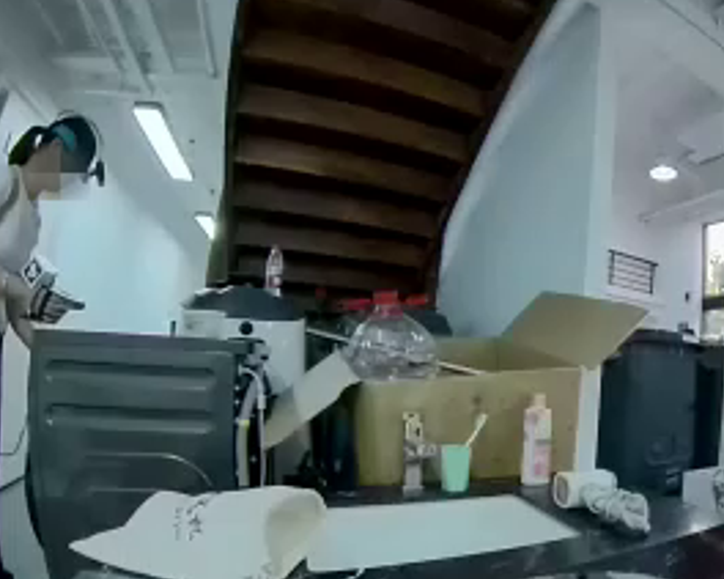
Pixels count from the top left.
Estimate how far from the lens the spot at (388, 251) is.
~2734 mm
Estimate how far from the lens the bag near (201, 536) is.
~503 mm
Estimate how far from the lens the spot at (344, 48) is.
~1950 mm
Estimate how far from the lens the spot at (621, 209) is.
~5103 mm
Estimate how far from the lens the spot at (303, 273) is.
~2843 mm
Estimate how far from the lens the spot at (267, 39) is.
~1916 mm
